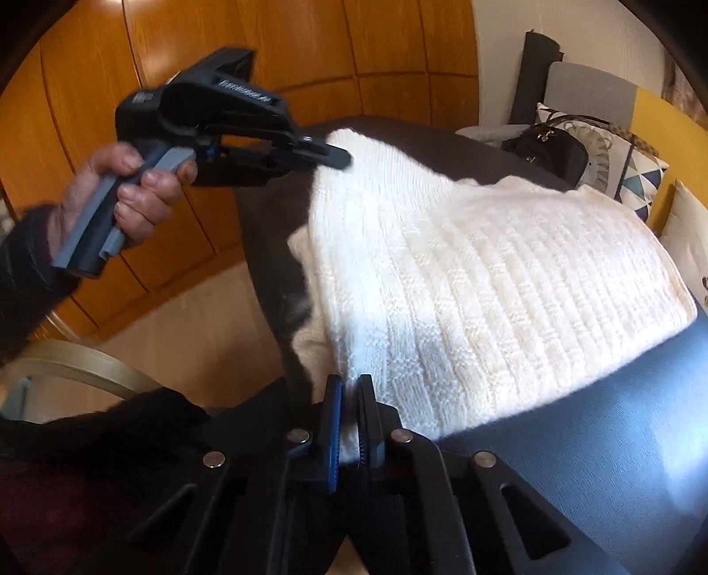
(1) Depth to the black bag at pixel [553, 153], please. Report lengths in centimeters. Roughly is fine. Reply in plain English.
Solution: Seen from the camera, the black bag at pixel [553, 153] lies at a depth of 51 cm.
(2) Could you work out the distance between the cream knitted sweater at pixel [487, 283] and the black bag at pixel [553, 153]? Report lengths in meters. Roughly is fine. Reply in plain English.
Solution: A straight line from the cream knitted sweater at pixel [487, 283] to the black bag at pixel [553, 153] would be 0.75 m long.
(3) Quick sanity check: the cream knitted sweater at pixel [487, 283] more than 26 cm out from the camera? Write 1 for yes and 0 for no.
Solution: 0
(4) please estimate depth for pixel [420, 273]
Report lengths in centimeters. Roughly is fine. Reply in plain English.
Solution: From the viewpoint of this photo, pixel [420, 273] is 16 cm away.
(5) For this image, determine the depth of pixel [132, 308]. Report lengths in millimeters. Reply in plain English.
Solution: Measured from the camera, pixel [132, 308] is 982 mm away.
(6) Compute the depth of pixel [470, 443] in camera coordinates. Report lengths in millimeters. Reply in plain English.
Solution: Relative to the camera, pixel [470, 443] sits at a depth of 131 mm.
